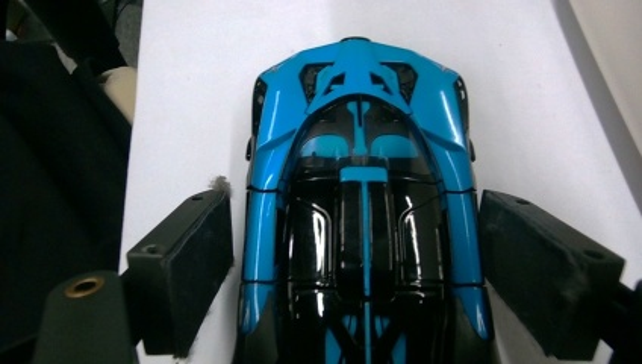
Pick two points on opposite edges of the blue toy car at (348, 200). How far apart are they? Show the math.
True span ≈ 5.9 cm
Edges: (247, 199), (476, 202)
Span in the image = √((476 - 247)² + (202 - 199)²) = 229 px
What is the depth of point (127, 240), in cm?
10.7
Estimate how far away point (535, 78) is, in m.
0.128
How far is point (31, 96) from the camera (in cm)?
21.4
